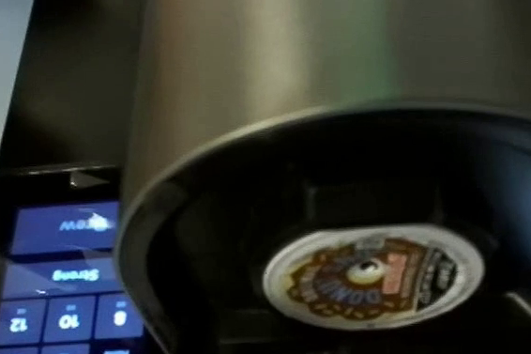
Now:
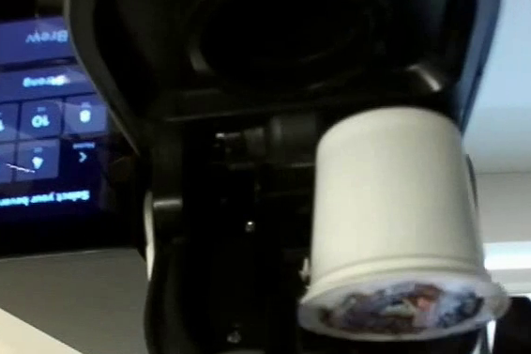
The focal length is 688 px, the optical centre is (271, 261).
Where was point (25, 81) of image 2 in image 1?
[56, 274]
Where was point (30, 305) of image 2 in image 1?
out of view
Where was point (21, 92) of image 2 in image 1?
[49, 287]
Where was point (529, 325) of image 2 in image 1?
on the gripper
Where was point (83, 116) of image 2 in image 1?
[118, 319]
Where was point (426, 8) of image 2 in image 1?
out of view
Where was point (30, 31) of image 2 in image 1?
[66, 218]
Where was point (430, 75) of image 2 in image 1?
out of view
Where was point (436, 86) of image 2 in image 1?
out of view
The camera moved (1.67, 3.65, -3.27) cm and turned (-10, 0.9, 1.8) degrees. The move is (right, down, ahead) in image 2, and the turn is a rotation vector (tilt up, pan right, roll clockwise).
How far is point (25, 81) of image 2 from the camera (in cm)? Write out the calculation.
In image 1: (56, 274)
Lens distortion: small
With the camera's turn undone = (56, 274) rotated by (10, -0.9, -1.8) degrees = (40, 160)
Disparity in y = 160 - 81 = 79 px
Pixels from centre = 160 - 261 = -101 px
Depth = (focal length * move down - pixels from centre * move ahead) / disparity = (688 * 3.65 - (-101) * (-3.27)) / 79 = (2511.2 - 330.27) / 79 = 2180.93 / 79 = 27.6 cm
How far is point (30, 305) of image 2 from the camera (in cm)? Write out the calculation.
In image 1: out of view, so can't triangulate
Estimated depth ~ 29.6 cm
